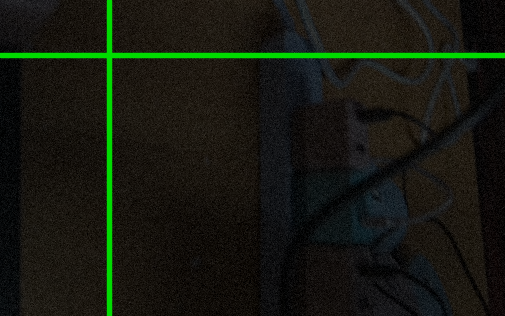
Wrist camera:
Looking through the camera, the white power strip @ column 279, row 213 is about twenty-eight centimetres away.
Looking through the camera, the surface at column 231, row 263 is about twenty-seven centimetres away.
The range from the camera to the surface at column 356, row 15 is forty-two centimetres.
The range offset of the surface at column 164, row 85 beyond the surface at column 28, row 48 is five centimetres.
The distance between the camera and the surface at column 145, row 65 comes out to twenty-four centimetres.
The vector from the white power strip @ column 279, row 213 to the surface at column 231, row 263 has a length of four centimetres.
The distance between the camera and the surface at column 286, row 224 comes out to twenty-seven centimetres.
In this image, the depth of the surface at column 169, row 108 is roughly twenty-five centimetres.
